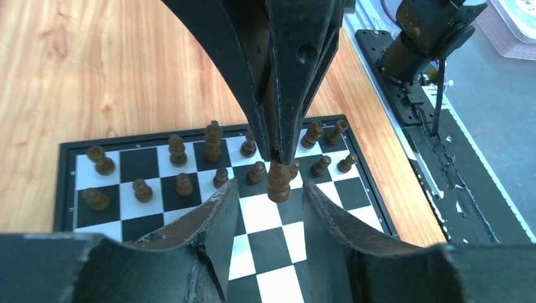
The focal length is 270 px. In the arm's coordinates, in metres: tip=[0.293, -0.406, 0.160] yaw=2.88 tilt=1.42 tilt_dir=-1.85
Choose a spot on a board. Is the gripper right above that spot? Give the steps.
Board: at (268, 277)
Where the gripper would land: (250, 238)
Gap right in the picture: about 0.018 m
Gap up in the picture: about -0.033 m
Picture right, in the arm's axes = (cos(yaw), sin(yaw)) = (cos(2.88), sin(2.88)) = (-0.966, 0.259)
Picture up, in the arm's axes = (-sin(yaw), cos(yaw)) = (-0.259, -0.966)
Move = gap right * picture right + gap up * picture up = 0.018 * (-0.966, 0.259) + (-0.033) * (-0.259, -0.966) = (-0.009, 0.037) m
New position = tip + move = (0.293, -0.406) + (-0.009, 0.037) = (0.284, -0.369) m
Length of the move = sqrt((-0.009)^2 + 0.037^2) = 0.038 m
Lined up (within 0.02 m)? 0.038 >= 0.02, so no
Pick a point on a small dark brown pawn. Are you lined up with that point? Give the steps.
Small dark brown pawn: at (105, 166)
Where the gripper would land: (250, 238)
Gap right in the picture: about -0.137 m
Gap up in the picture: about 0.053 m
Picture right, in the arm's axes = (cos(yaw), sin(yaw)) = (cos(2.88), sin(2.88)) = (-0.966, 0.259)
Picture up, in the arm's axes = (-sin(yaw), cos(yaw)) = (-0.259, -0.966)
Move = gap right * picture right + gap up * picture up = -0.137 * (-0.966, 0.259) + 0.053 * (-0.259, -0.966) = (0.119, -0.087) m
New position = tip + move = (0.293, -0.406) + (0.119, -0.087) = (0.412, -0.493) m
Length of the move = sqrt(0.119^2 + (-0.087)^2) = 0.147 m
Lined up (within 0.02 m)? 0.147 >= 0.02, so no
